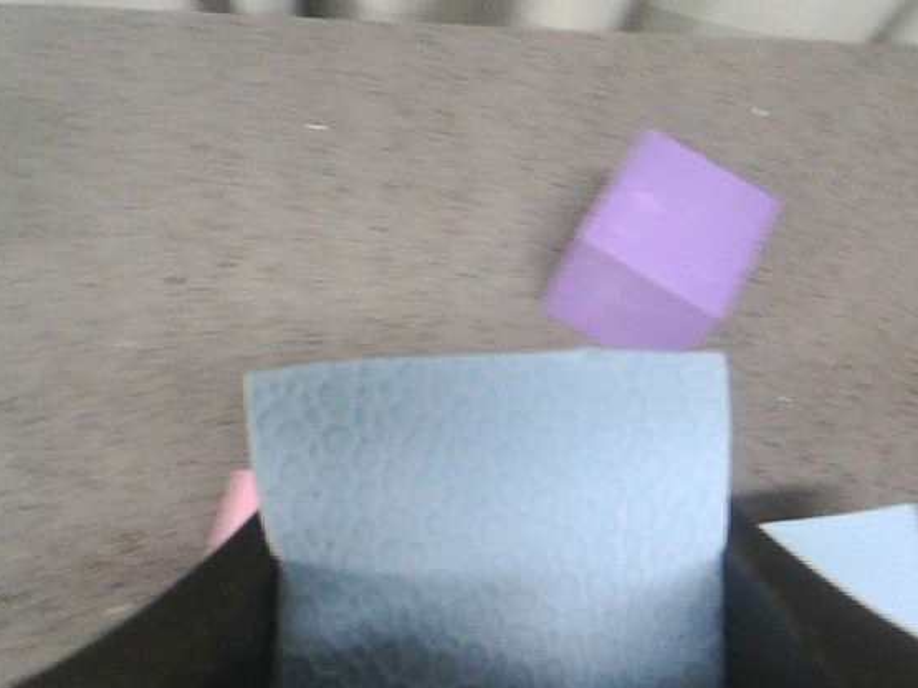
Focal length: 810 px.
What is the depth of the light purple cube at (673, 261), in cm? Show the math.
True size ≈ 6.0 cm
Opposite edges: (589, 214), (735, 297)
Size in pixels = √((735 − 589)² + (297 − 214)²) = 168 px
Distance from the camera = focal length × true size ÷ size in pixels = 810 × 6.0 ÷ 168 = 28.9 cm
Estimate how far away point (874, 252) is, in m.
0.39
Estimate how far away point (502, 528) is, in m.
0.09
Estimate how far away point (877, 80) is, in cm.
43.5
